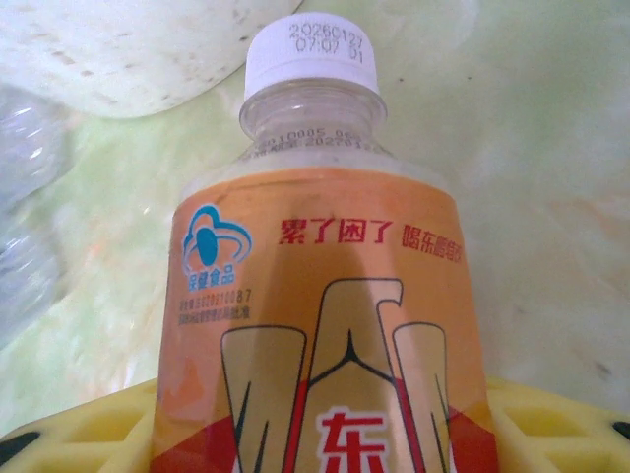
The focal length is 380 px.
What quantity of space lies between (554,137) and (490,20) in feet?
0.14

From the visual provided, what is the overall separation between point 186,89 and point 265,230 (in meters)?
0.12

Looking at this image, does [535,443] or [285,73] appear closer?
[535,443]

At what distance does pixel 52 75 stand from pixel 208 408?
143 millimetres

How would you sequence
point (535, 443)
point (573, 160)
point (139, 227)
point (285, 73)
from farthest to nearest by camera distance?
1. point (139, 227)
2. point (573, 160)
3. point (285, 73)
4. point (535, 443)

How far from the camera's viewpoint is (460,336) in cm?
6.8

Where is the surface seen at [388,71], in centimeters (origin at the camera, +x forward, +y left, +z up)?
(13.3, -2.4, 5.8)

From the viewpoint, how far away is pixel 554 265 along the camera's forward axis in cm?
10.5

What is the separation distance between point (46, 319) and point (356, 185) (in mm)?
201

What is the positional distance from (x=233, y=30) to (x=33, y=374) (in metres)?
0.19

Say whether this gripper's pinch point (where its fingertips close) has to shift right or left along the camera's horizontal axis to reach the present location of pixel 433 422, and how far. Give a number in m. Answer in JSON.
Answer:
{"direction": "right", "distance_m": 0.016}

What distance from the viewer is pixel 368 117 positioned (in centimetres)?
9.1

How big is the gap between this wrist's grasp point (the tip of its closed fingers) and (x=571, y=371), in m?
0.07

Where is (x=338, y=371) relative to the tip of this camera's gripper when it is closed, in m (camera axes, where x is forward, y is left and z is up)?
(-0.035, -0.001, 0.016)

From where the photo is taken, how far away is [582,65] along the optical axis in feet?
0.35

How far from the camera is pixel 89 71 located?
0.14 metres

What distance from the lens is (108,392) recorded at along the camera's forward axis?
0.17 m

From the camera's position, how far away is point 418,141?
0.12 meters

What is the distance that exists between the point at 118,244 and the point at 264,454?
0.15m

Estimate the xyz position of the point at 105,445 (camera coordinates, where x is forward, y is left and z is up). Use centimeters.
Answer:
(6.0, 3.4, -3.3)

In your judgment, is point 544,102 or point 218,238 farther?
point 544,102

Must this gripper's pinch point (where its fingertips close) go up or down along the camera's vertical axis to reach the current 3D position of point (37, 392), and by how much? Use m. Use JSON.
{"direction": "down", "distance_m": 0.041}

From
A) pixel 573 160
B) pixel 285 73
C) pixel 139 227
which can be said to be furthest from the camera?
pixel 139 227

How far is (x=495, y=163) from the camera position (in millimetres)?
115

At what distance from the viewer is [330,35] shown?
8.7cm

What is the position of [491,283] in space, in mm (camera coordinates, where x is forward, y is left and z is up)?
(111, -51, -13)

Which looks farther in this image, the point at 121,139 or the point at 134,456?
the point at 121,139
